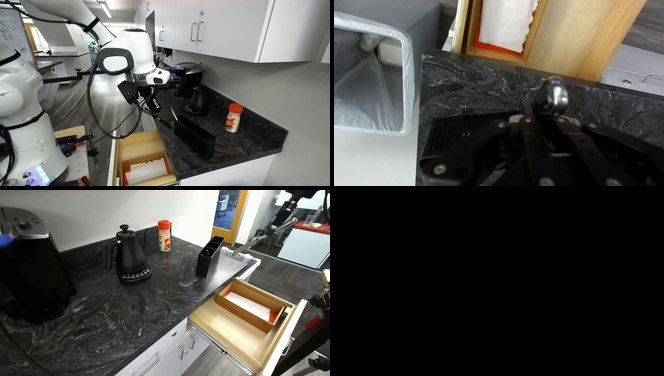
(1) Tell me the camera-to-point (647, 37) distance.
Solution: Roughly 55.5 inches.
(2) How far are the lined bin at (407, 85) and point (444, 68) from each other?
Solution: Roughly 9.9 inches.
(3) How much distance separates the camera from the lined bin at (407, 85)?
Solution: Roughly 21.9 inches.
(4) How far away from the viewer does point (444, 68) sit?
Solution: Roughly 14.5 inches.
